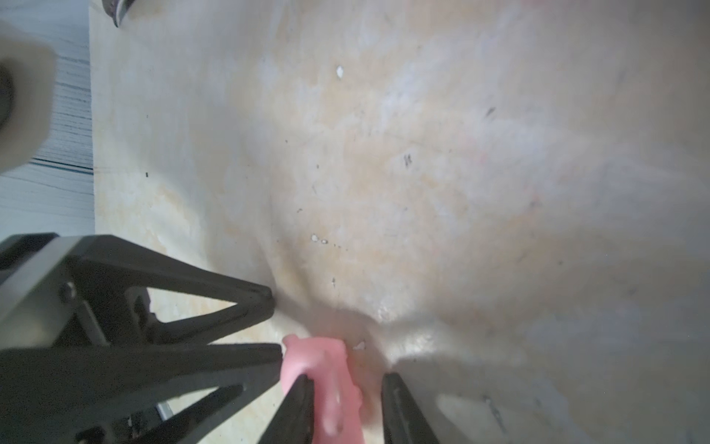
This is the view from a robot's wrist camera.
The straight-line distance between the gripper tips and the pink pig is 2.1 cm.
